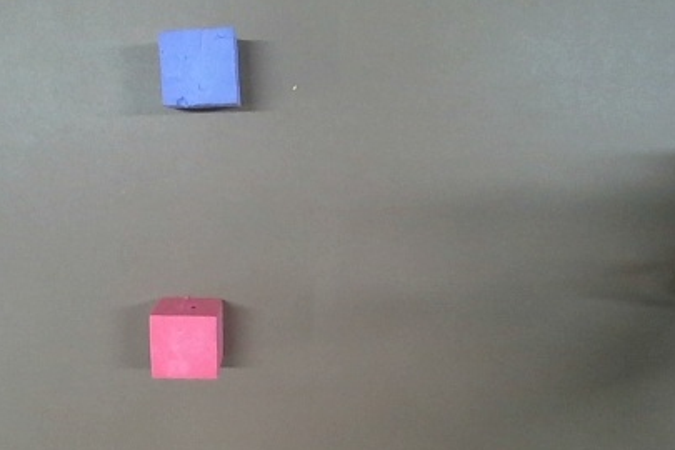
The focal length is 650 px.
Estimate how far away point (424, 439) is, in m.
0.651
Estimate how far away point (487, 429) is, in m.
0.647
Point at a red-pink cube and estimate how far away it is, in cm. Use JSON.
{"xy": [187, 339], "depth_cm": 57.3}
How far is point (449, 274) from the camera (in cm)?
61.4
